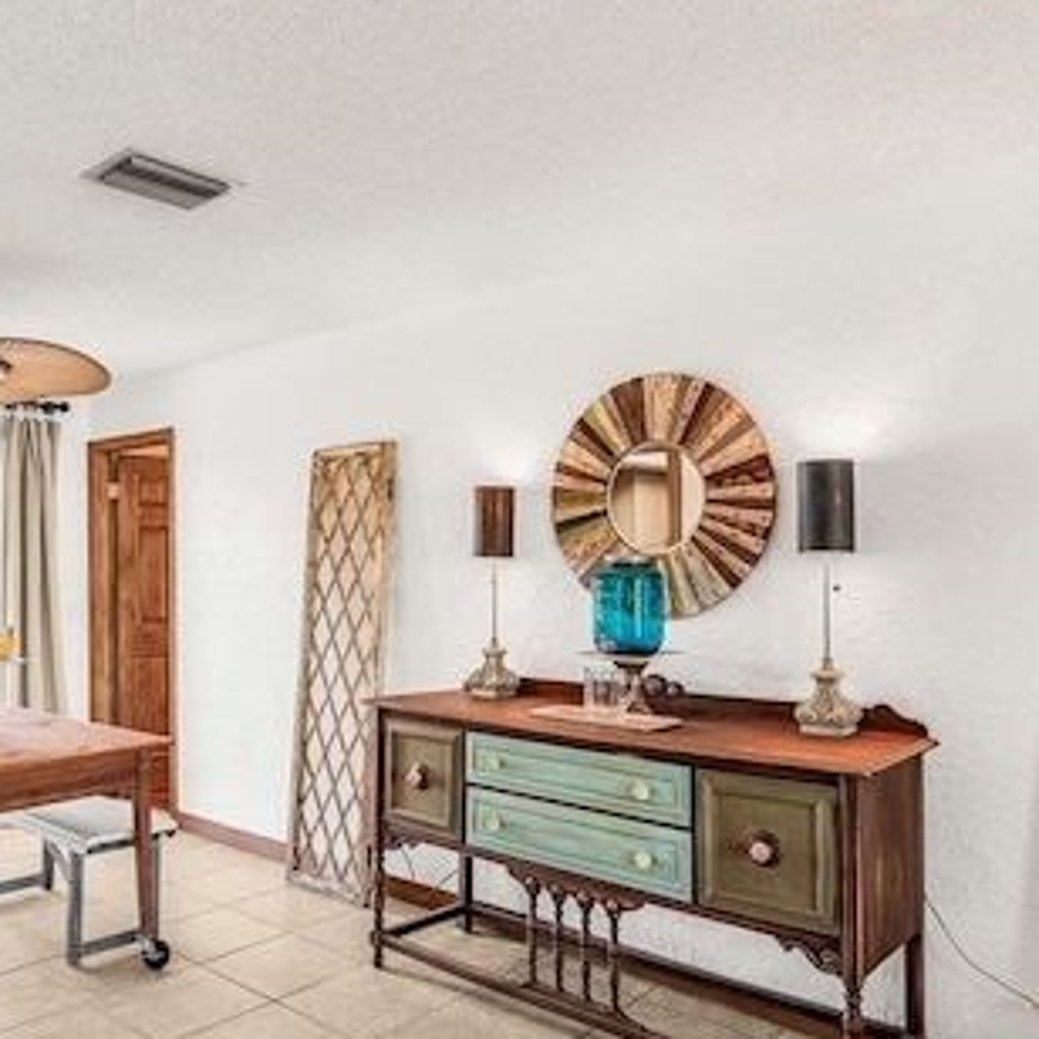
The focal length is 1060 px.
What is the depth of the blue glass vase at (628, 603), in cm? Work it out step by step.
Edges: (629, 560), (629, 656)
Physical span ≈ 28.1 cm
Apparent span = 656 − 560 = 96 px
Depth = focal length × physical span / apparent span = 1060 × 28.1 / 96 = 310.3 cm
